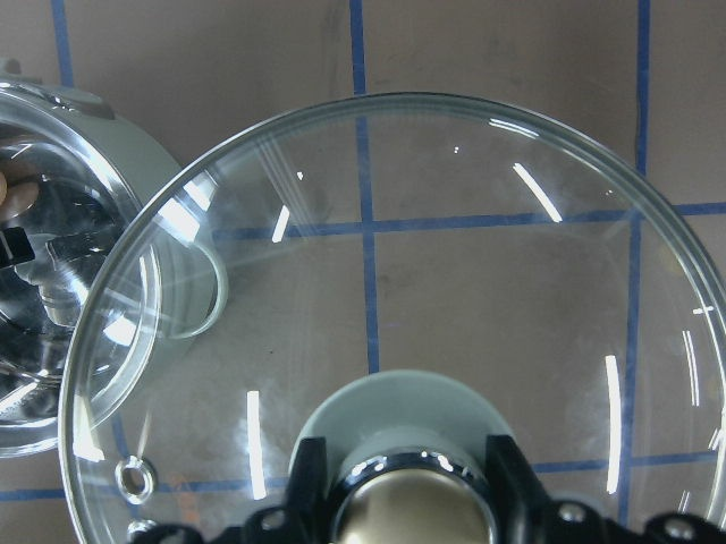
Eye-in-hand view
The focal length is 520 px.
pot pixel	(69, 261)
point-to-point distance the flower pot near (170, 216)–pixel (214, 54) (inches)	Not in the image
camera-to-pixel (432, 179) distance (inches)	16.5
